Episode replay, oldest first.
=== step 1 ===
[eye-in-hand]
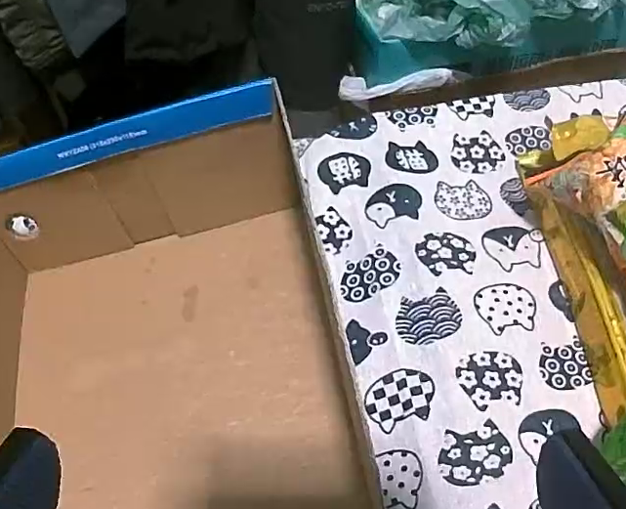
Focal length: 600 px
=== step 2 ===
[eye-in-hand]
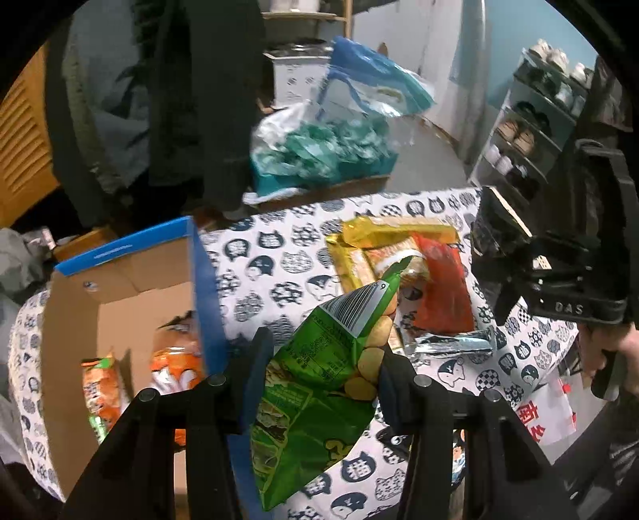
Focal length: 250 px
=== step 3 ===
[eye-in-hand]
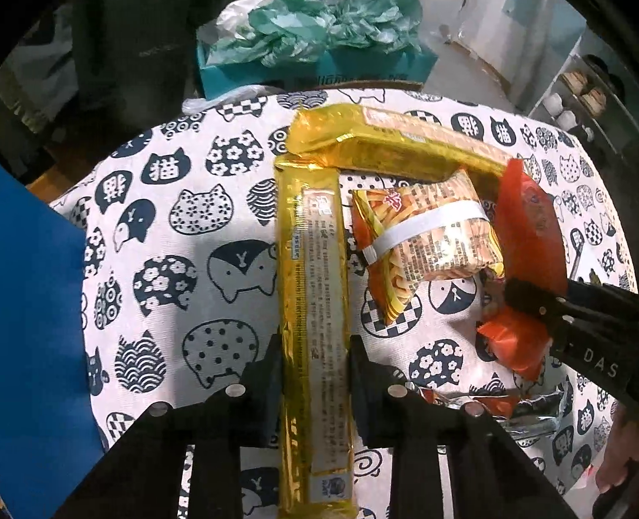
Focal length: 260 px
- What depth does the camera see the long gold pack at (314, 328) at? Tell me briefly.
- It's about 108 millimetres away.
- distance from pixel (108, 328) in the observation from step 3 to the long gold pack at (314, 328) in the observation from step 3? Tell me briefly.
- Close to 127 millimetres.
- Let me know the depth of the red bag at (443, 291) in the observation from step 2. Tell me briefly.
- Close to 296 millimetres.
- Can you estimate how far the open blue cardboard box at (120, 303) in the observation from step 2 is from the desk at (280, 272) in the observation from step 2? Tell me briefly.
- That's roughly 250 millimetres.
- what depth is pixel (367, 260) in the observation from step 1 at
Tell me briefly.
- I'd estimate 373 millimetres.
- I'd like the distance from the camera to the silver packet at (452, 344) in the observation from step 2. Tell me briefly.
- 262 millimetres, roughly.
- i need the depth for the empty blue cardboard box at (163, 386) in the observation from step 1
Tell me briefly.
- It's 348 millimetres away.
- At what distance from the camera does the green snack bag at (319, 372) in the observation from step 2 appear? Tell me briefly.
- Approximately 97 millimetres.
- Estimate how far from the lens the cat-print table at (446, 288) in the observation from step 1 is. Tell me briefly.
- Looks like 350 millimetres.
